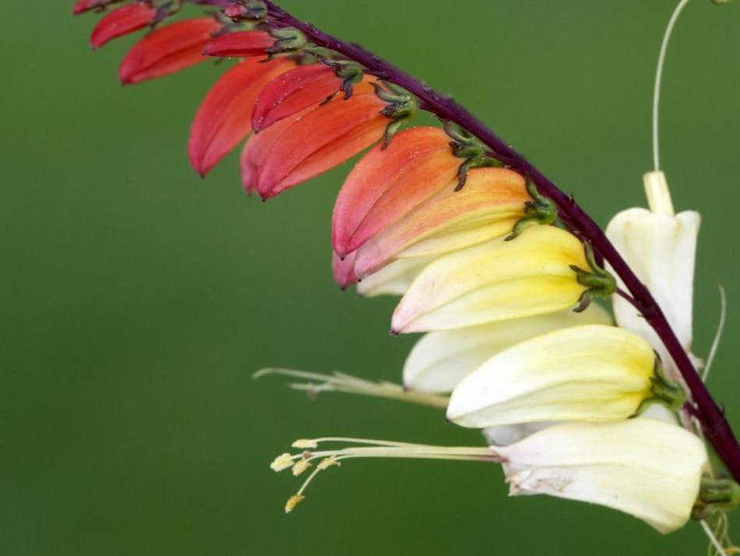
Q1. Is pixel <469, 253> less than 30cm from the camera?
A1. yes

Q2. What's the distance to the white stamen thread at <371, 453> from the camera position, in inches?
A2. approx. 7.6in

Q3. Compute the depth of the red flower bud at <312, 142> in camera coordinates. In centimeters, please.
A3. approx. 18.1cm

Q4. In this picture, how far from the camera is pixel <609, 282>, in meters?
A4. approx. 0.183m

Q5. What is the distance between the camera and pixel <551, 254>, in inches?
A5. approx. 7.2in

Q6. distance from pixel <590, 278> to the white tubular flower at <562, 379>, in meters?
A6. approx. 0.009m

